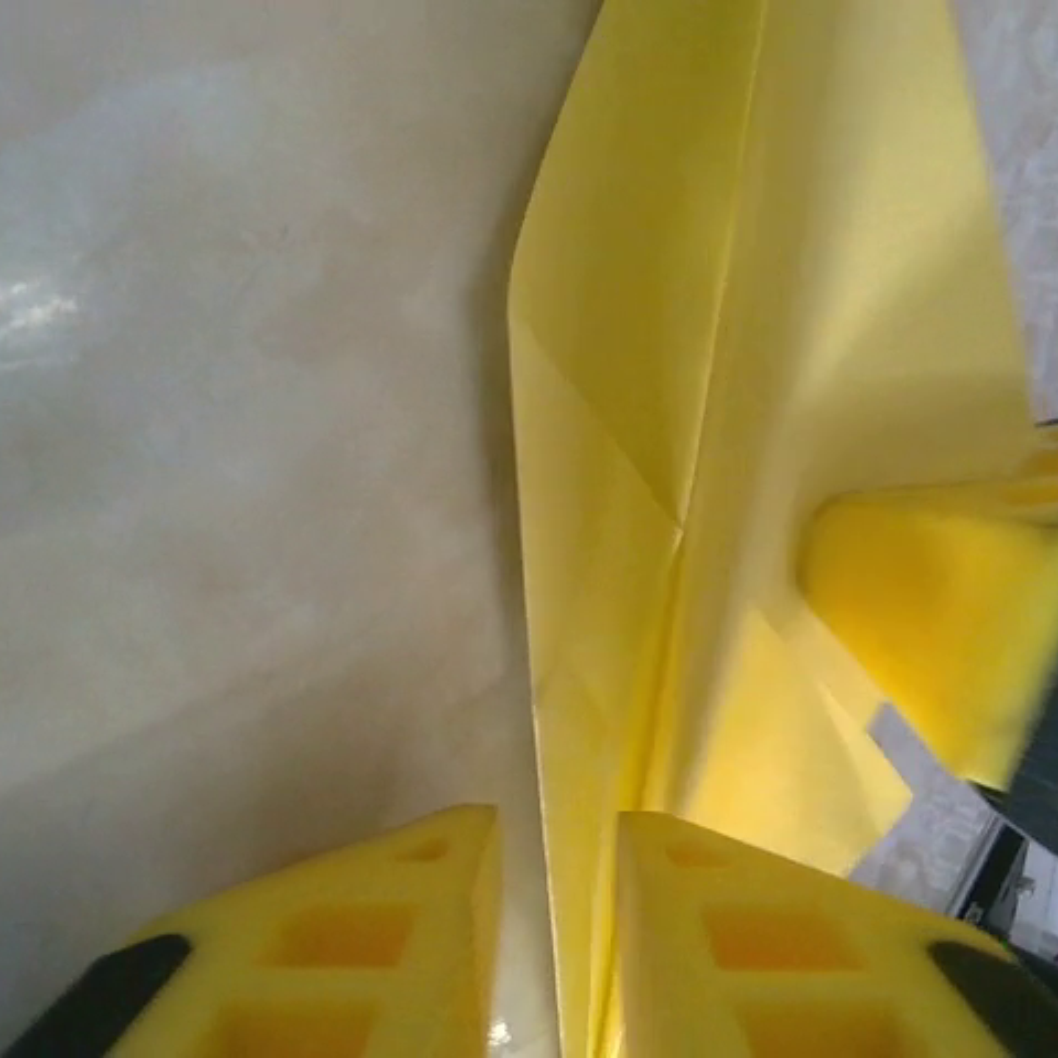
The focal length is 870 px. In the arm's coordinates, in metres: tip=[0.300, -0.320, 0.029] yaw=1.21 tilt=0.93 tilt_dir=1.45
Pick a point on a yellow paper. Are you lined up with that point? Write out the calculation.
Yellow paper: at (765, 325)
Spot straight below the gripper: (474, 812)
Error right in the image ≈ 0.040 m
Error up in the image ≈ 0.055 m
Image right, in the arm's axes = (cos(yaw), sin(yaw)) = (cos(1.21), sin(1.21)) = (0.353, 0.936)
Image up, in the arm's axes = (-sin(yaw), cos(yaw)) = (-0.936, 0.353)
Move = error right * image right + error up * image up = 0.040 * (0.353, 0.936) + 0.055 * (-0.936, 0.353) = (-0.037, 0.057) m
New position = tip + move = (0.300, -0.320) + (-0.037, 0.057) = (0.263, -0.263) m
Distance to move = sqrt((-0.037)^2 + 0.057^2) = 0.068 m
Lined up (within 0.02 m)? 0.068 >= 0.02, so no
